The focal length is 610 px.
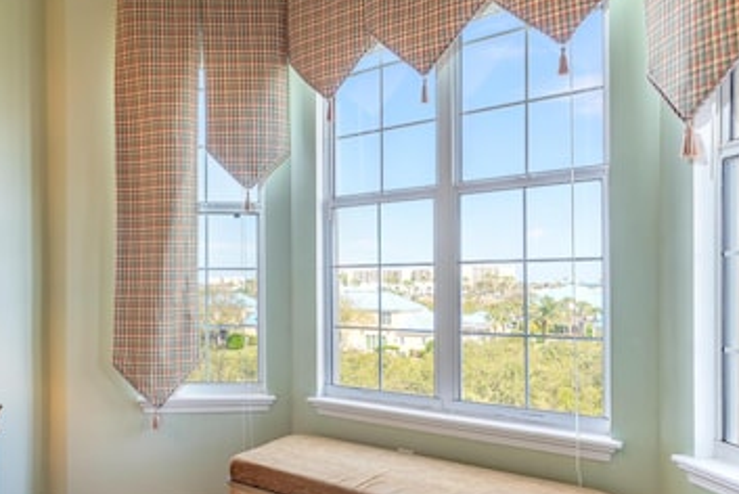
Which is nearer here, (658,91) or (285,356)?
(658,91)

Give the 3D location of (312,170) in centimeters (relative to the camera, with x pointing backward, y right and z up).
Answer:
(-312, -30, 38)

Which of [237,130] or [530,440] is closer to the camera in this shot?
[530,440]

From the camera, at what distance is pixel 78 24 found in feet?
9.61

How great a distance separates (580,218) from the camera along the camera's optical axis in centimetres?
256

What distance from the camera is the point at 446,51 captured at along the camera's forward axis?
9.22ft

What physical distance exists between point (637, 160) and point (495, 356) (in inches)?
36.2

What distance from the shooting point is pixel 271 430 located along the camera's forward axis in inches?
121

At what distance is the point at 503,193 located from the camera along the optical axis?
2724 mm

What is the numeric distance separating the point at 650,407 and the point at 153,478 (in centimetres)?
222

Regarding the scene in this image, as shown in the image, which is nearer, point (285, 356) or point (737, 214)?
point (737, 214)

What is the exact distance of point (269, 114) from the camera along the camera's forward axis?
9.96ft

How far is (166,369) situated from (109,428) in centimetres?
44

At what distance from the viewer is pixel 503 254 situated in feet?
8.87

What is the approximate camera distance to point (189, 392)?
3018 mm

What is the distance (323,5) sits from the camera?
3.01 metres

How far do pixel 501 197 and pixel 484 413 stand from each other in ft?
2.99

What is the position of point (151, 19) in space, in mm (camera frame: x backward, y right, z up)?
(-2929, -1078, 1117)

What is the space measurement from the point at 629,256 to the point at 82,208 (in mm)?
2426

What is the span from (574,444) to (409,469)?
61 cm

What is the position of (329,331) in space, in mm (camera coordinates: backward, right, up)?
(-3115, -217, -436)
